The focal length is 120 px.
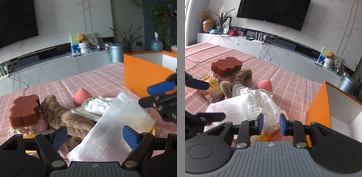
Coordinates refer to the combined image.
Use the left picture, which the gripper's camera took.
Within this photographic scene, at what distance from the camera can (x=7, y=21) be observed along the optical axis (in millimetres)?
1121

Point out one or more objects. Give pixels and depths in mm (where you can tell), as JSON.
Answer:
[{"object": "brown sponge", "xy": [24, 110], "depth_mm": 260}, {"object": "orange box", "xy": [144, 74], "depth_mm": 298}, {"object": "white mesh bag", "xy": [111, 130]}, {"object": "pink egg-shaped puff", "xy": [81, 99]}, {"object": "braided brown plush", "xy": [68, 119], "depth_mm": 199}]

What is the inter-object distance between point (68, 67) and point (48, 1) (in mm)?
999

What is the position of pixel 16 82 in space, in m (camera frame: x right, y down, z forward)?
(-0.882, -0.085, 1.330)

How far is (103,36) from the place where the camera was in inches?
71.06

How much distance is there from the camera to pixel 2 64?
4.531 feet

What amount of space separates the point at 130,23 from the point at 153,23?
0.623m

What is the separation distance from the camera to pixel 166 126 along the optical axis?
0.758 feet

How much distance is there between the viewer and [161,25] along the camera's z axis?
193.6 centimetres

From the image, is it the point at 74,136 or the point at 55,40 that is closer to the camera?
the point at 74,136

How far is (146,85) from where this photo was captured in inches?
11.75

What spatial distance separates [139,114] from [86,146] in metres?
0.097

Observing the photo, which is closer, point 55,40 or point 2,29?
point 2,29

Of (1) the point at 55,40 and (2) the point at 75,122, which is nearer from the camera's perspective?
(2) the point at 75,122

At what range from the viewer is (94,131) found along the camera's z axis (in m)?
0.177

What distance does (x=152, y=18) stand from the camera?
6.392ft

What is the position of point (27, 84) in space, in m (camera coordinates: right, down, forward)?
(-0.757, -0.061, 1.396)

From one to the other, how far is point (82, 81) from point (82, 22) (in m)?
1.432
